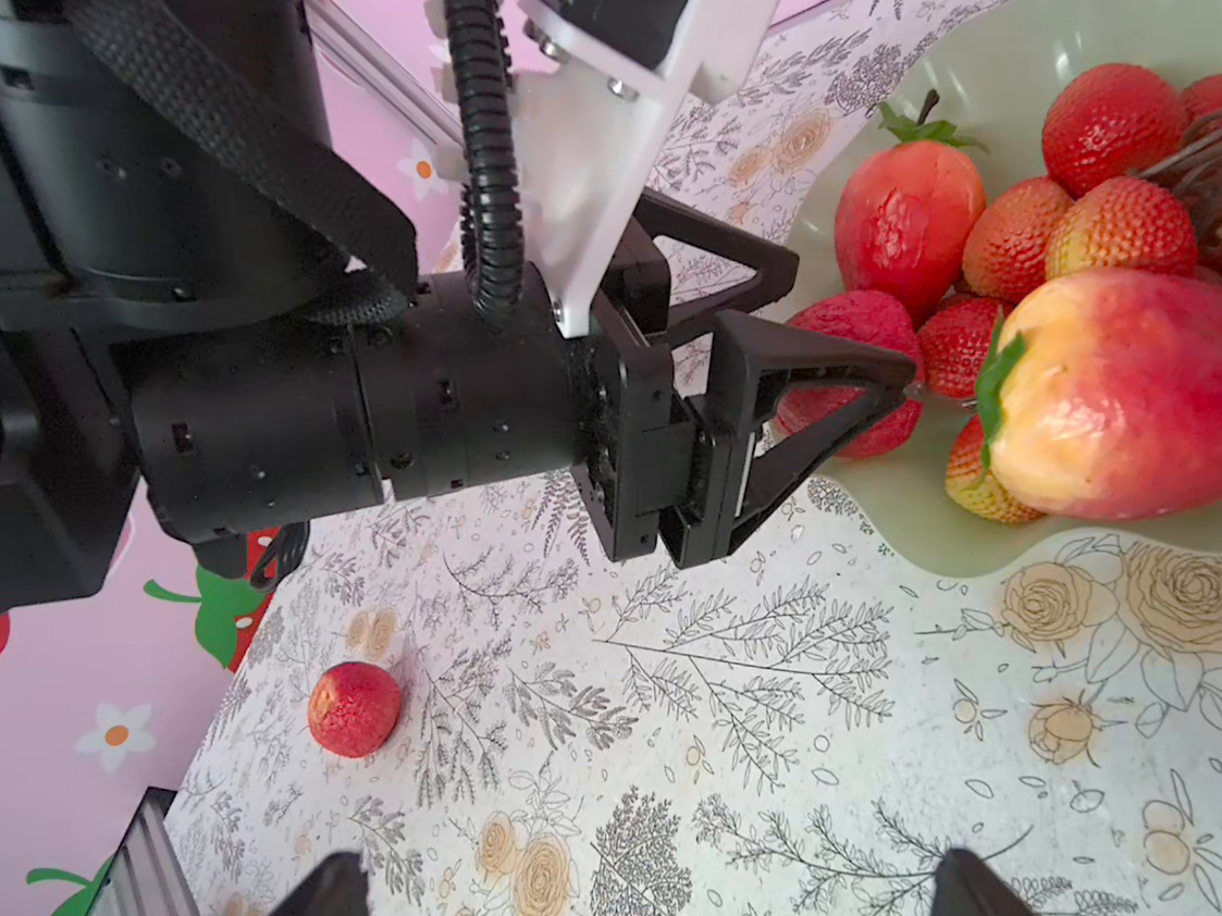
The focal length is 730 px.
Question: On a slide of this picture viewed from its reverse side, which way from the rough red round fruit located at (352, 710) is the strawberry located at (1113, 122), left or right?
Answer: left

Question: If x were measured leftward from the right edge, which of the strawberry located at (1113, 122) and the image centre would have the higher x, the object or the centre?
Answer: the centre

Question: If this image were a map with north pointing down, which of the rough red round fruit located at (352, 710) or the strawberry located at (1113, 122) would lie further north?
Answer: the rough red round fruit

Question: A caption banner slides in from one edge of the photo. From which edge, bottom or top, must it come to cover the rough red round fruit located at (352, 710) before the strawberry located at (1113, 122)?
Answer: bottom

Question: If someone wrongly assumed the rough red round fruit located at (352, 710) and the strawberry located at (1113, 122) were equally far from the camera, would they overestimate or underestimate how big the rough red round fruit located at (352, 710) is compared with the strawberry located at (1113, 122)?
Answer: underestimate

